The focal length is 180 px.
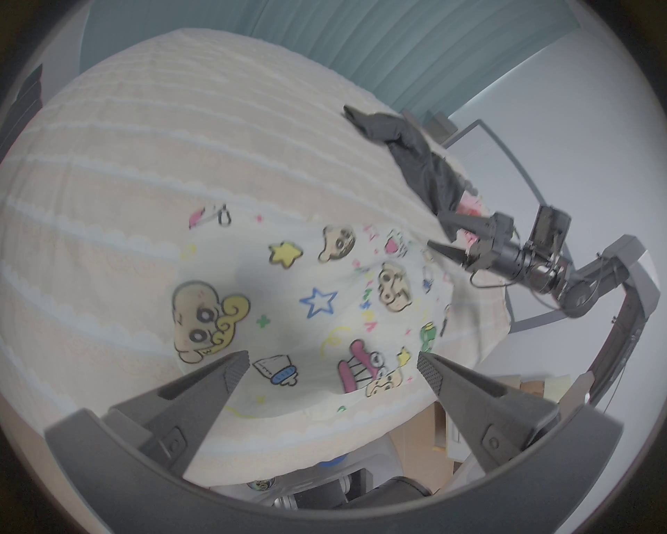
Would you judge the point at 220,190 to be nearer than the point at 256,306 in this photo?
No

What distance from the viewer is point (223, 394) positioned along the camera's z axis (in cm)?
6.6

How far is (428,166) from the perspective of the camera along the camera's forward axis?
428 millimetres

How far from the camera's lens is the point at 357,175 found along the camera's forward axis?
1.059ft

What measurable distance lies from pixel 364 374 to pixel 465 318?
38.9 centimetres

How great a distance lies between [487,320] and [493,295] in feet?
0.671

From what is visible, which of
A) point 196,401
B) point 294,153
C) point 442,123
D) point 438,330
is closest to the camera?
point 196,401

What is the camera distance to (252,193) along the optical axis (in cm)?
18.8

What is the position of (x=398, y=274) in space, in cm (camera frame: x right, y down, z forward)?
(6.6, 0.8, 17.5)

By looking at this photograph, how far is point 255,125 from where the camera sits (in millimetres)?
229

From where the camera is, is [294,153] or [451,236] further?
[451,236]

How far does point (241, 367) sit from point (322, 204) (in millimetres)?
215

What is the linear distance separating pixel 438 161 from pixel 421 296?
500mm

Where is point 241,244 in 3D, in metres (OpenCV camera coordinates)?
(-0.068, -0.017, 0.124)

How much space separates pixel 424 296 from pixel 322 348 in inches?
5.04

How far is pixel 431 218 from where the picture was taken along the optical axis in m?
0.449

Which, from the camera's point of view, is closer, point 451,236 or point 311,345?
point 311,345

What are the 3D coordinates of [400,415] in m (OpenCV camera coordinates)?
(0.092, 0.205, 0.195)

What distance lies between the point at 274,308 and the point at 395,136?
574mm

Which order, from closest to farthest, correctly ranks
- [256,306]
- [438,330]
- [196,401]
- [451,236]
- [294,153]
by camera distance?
[196,401] < [256,306] < [438,330] < [294,153] < [451,236]

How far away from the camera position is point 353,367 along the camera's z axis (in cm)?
13.5

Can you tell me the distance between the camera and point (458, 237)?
55.3 cm

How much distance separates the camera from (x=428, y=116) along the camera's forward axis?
1263mm
